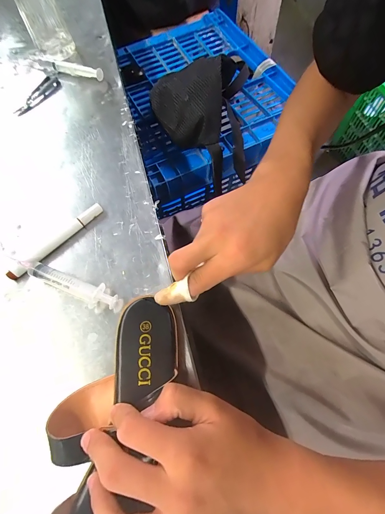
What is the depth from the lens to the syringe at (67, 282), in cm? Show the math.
Opposite edges: (23, 261), (118, 312)
Actual span across the view ~ 11.4 cm
Span in the image = sqrt((118 - 23)**2 + (312 - 261)**2) = 108 px
Focal length ~ 260 px
Distance from the camera = focal length * actual span / span in the image = 260 * 11.4 / 108 = 27.4 cm
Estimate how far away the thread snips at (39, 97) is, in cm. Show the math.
Opposite edges: (16, 115), (58, 78)
Actual span across the view ~ 9.0 cm
Span in the image = sqrt((58 - 16)**2 + (115 - 78)**2) = 56 px
Distance from the camera = focal length * actual span / span in the image = 260 * 9.0 / 56 = 41.8 cm
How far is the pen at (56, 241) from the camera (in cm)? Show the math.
Opposite edges: (5, 274), (98, 204)
Actual span across the view ~ 13.5 cm
Span in the image = sqrt((98 - 5)**2 + (274 - 204)**2) = 116 px
Distance from the camera = focal length * actual span / span in the image = 260 * 13.5 / 116 = 30.3 cm
